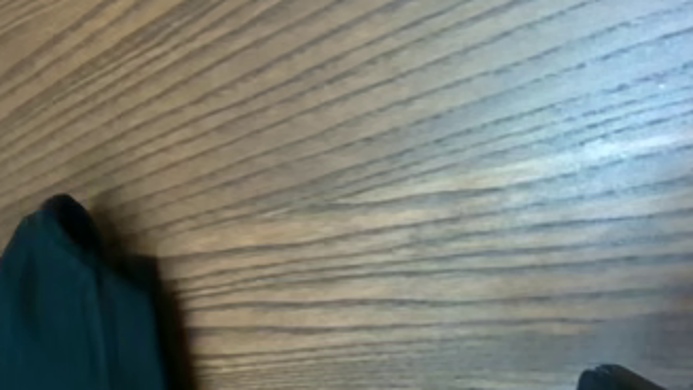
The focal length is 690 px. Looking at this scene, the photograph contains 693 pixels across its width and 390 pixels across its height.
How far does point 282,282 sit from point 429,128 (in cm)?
8.1

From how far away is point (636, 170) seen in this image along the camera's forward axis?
217 millimetres

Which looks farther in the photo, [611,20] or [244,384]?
[244,384]

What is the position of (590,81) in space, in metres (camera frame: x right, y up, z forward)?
(0.073, 0.035, 0.220)

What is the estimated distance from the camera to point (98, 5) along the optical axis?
0.299 m

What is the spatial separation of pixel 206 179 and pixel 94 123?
0.224 feet

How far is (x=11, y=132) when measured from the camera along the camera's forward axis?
1.072 feet

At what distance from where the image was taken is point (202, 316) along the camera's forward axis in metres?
0.283

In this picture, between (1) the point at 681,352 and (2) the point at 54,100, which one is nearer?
(1) the point at 681,352

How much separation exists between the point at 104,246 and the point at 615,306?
20.5cm

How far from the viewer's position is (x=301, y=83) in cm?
26.0

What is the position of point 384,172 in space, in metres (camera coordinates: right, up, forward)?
(0.013, 0.008, 0.248)

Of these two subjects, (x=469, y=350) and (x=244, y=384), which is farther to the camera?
(x=244, y=384)

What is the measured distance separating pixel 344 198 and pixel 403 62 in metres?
0.053

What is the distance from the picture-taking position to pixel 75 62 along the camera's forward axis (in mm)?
307

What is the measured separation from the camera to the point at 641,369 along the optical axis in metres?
0.219

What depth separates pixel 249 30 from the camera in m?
0.268

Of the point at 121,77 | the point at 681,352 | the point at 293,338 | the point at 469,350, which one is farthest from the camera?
the point at 121,77

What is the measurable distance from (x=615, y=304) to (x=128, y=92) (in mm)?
206

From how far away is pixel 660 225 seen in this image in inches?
8.46

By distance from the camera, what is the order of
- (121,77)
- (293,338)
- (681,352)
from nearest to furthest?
(681,352), (293,338), (121,77)

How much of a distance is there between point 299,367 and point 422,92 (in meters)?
0.112

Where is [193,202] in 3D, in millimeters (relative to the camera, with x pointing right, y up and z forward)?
(-64, -3, 282)
